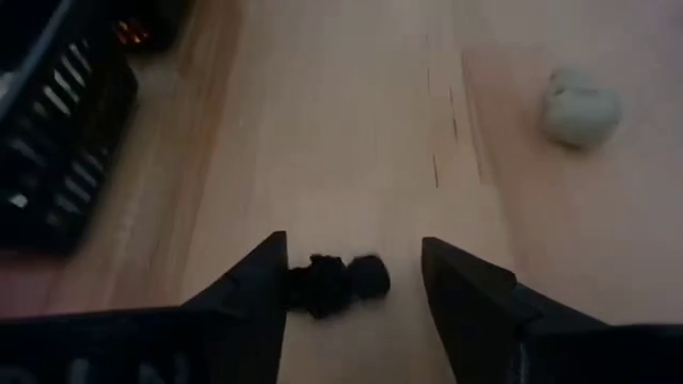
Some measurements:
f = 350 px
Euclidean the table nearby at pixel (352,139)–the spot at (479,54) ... 0.07 metres
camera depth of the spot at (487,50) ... 0.15 metres
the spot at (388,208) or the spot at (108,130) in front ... The spot at (388,208)
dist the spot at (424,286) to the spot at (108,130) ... 0.14 metres
